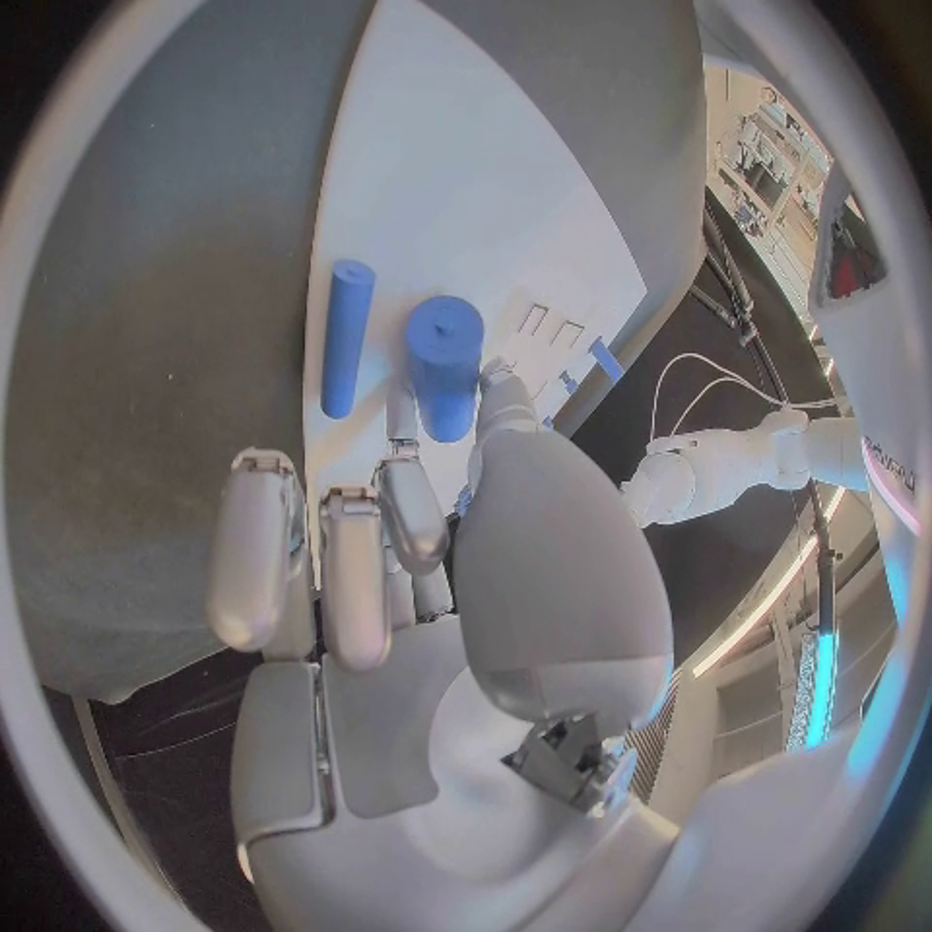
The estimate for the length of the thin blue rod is 49mm.
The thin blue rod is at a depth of 79mm.
